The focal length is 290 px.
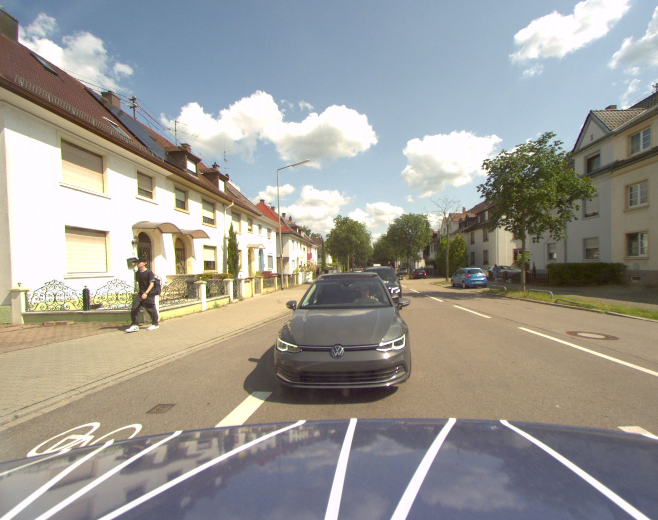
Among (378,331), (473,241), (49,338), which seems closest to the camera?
(378,331)

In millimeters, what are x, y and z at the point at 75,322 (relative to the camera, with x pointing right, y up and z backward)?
(-6776, -1714, -8455)

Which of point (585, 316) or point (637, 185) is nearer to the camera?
point (585, 316)

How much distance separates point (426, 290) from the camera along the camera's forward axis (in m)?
19.6

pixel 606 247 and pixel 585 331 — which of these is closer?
pixel 585 331

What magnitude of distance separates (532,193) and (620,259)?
36.0ft

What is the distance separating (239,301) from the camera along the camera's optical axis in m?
13.5

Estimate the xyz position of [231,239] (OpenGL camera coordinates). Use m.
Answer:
(-6.60, 1.32, -20.79)

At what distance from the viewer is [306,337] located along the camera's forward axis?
3.65 meters

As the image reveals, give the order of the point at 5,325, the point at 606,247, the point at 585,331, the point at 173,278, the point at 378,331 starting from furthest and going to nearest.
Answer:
the point at 606,247 → the point at 173,278 → the point at 5,325 → the point at 585,331 → the point at 378,331

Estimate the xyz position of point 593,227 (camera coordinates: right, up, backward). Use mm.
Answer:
(18746, 2300, -19166)

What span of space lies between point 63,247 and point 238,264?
10.9 metres

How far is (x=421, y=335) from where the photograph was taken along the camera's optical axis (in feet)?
22.7

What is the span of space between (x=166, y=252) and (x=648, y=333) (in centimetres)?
1808

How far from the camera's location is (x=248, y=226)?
83.6 feet

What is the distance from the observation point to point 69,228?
1043 centimetres

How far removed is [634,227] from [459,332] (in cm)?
1806

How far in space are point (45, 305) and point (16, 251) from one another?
1702 mm

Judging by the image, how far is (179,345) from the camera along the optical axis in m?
6.73

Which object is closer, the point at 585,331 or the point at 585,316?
the point at 585,331

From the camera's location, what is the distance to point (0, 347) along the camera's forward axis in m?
6.64

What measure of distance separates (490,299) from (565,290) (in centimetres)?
594

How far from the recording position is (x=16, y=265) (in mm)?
8873
